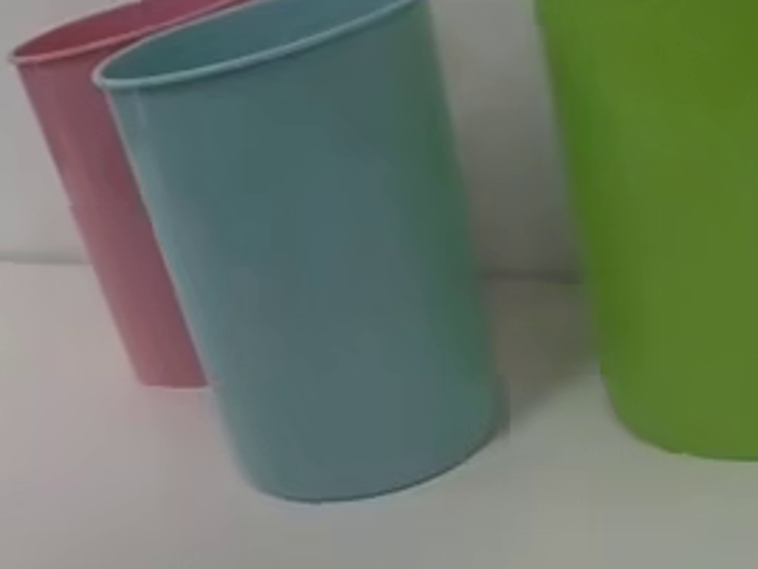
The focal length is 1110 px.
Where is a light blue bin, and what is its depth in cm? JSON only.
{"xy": [305, 201], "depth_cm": 47.5}
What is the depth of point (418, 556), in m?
0.496
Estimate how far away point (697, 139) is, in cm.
43.0
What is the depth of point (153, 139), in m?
0.480
